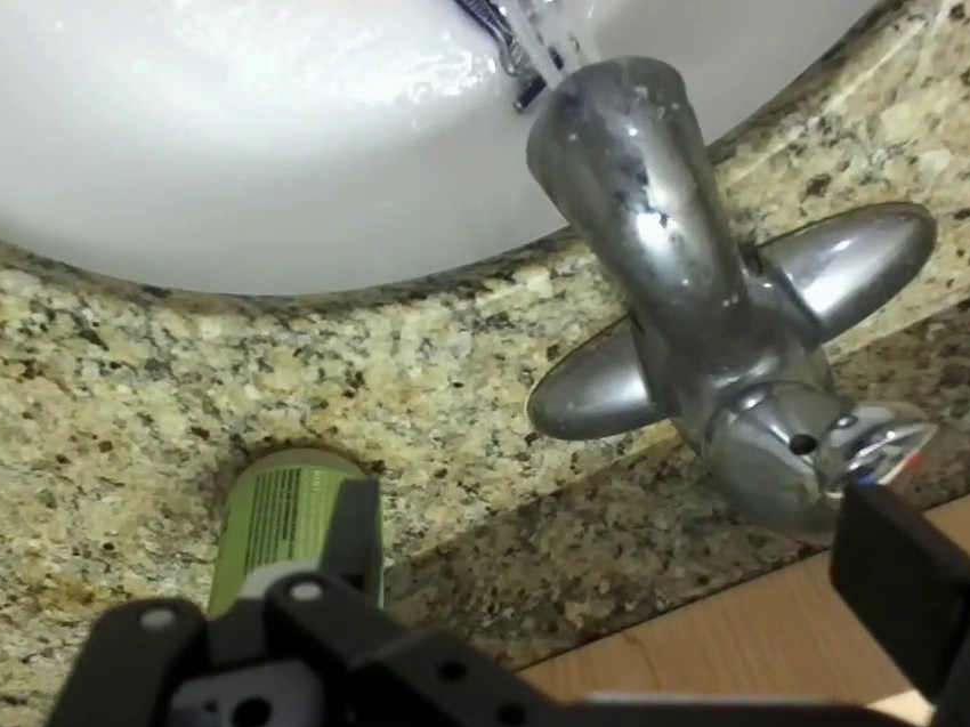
<question>Reading the picture downward from its upper edge, which comes last, the spout seen at (x=616, y=144) or the faucet seen at (x=708, y=363)?</question>
<answer>the faucet</answer>
<question>Of two statements, 'the faucet seen at (x=708, y=363) is left of the centre' and 'the faucet seen at (x=708, y=363) is right of the centre', which is false, the first or the second?</question>
<answer>the first</answer>
<question>To crop the spout seen at (x=616, y=144) out of the photo while keeping the faucet seen at (x=708, y=363), which edge should you trim from: bottom or top?</question>
<answer>top</answer>
